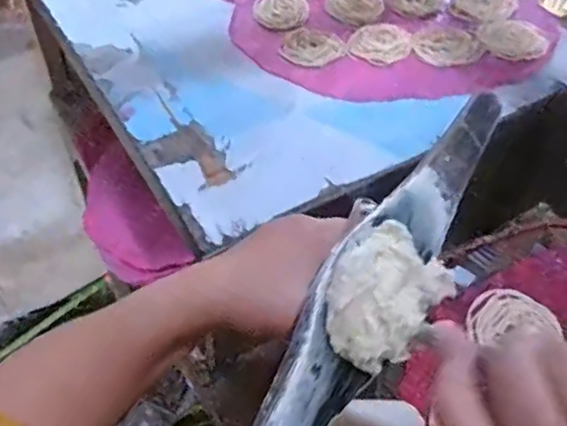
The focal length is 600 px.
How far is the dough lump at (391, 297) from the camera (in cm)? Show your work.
Endpoints: (437, 259), (340, 357)
Actual size ≈ 6.7 cm
Size in the image = √((437 − 340)² + (357 − 259)²) = 138 px
Distance = focal length × actual size / size in the image = 600 × 6.7 / 138 = 29.1 cm
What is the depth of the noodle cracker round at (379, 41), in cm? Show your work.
Endpoints: (346, 44), (411, 44)
Actual size ≈ 7.5 cm
Size in the image = 411 − 346 = 65 px
Distance = focal length × actual size / size in the image = 600 × 7.5 / 65 = 69.2 cm
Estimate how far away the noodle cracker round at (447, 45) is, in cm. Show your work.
Endpoints: (412, 49), (481, 47)
Actual size ≈ 7.9 cm
Size in the image = √((481 − 412)² + (49 − 47)²) = 69 px
Distance = focal length × actual size / size in the image = 600 × 7.9 / 69 = 68.7 cm
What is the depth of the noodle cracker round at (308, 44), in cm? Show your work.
Endpoints: (282, 39), (343, 56)
Actual size ≈ 7.4 cm
Size in the image = √((343 − 282)² + (56 − 39)²) = 63 px
Distance = focal length × actual size / size in the image = 600 × 7.4 / 63 = 70.5 cm
